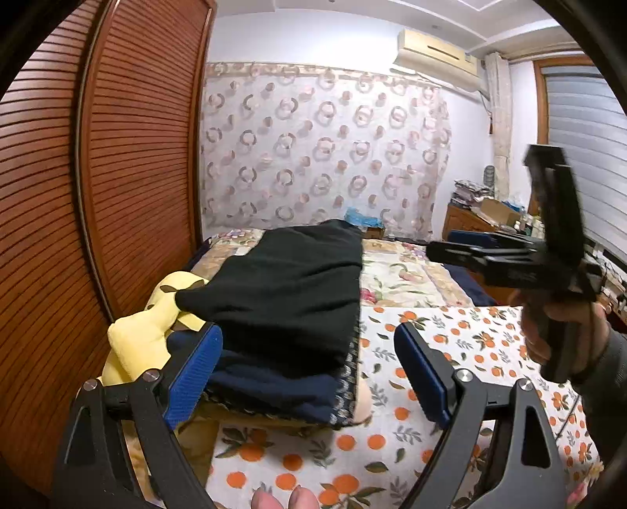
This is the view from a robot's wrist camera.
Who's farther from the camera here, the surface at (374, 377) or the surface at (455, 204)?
The surface at (455, 204)
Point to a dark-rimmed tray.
I can't spot any dark-rimmed tray.
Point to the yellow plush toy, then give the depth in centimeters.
(145, 333), 34.8 cm
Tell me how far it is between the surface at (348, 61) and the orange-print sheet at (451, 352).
~209.7 cm
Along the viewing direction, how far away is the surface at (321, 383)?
~19.1 cm
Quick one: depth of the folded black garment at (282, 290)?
~23.4 cm
